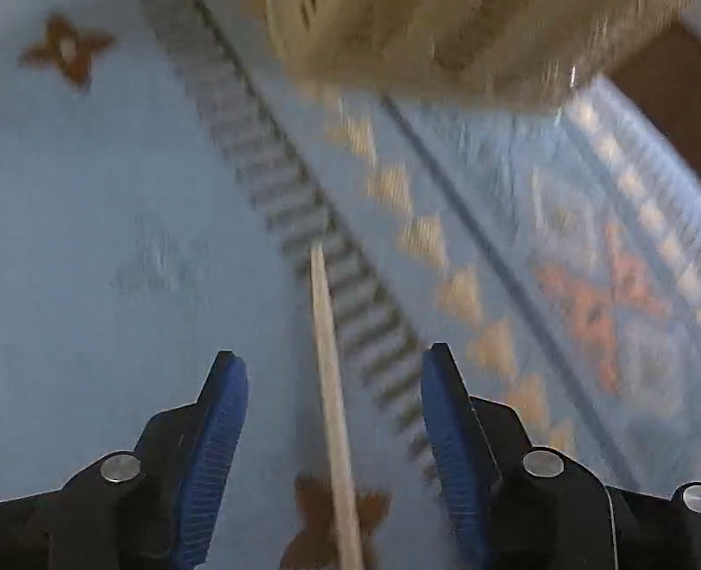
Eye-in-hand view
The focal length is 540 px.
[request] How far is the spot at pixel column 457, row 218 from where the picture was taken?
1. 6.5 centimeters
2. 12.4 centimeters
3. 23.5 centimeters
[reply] 3.
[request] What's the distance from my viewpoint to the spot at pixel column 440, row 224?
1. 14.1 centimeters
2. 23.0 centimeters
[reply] 2.
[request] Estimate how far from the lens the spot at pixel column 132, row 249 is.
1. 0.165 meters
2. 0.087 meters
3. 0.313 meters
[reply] 1.
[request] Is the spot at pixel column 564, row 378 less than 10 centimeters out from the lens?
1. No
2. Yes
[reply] 1.
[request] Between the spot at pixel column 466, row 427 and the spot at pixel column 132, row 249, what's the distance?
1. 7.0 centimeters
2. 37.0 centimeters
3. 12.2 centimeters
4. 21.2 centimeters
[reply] 3.
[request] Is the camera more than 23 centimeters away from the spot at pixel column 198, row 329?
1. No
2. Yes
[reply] 1.
